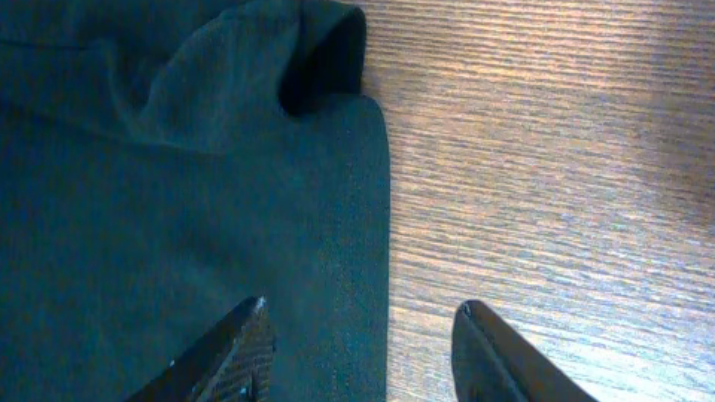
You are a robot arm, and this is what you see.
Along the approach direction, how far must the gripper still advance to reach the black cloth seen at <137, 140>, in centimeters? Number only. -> 12.0
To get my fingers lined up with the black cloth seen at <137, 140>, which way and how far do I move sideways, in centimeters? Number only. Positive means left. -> 9.8
